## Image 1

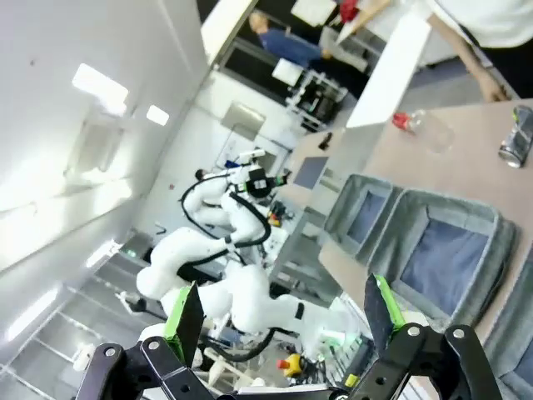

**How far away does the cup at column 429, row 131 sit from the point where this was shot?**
Approx. 66 centimeters.

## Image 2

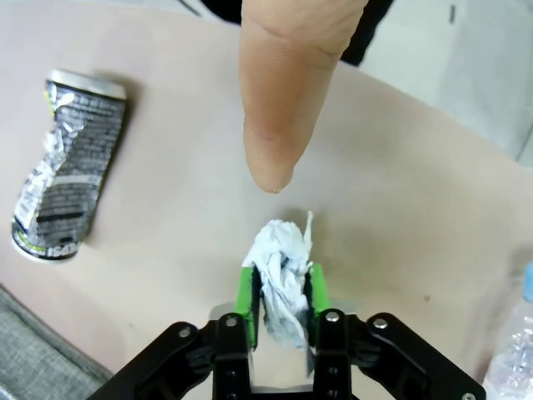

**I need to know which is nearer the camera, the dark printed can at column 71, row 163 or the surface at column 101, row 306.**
The dark printed can at column 71, row 163.

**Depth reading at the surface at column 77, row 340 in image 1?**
Approx. 276 centimeters.

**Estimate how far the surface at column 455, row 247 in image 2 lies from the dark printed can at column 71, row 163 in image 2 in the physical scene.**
Approx. 21 centimeters.

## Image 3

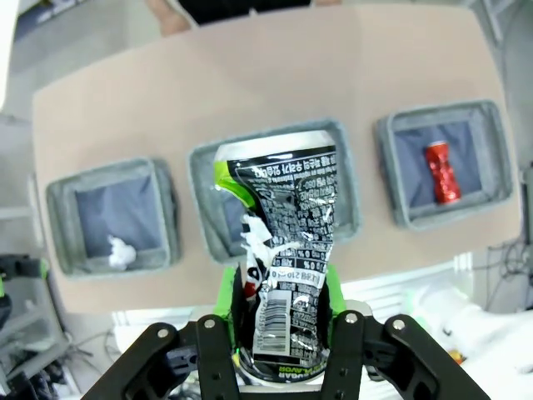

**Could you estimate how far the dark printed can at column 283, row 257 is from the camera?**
Approx. 11 centimeters.

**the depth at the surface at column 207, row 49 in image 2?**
Approx. 15 centimeters.

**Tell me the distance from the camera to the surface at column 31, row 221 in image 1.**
Approx. 210 centimeters.

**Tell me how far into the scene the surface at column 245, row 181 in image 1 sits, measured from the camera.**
Approx. 90 centimeters.

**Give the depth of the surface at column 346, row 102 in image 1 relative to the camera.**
Approx. 453 centimeters.

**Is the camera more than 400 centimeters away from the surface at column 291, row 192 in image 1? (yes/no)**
No.

